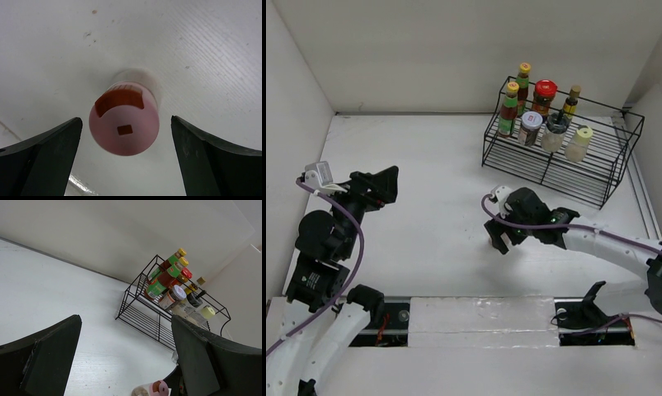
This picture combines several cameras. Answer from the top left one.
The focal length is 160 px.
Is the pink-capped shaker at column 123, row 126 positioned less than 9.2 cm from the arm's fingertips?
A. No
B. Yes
B.
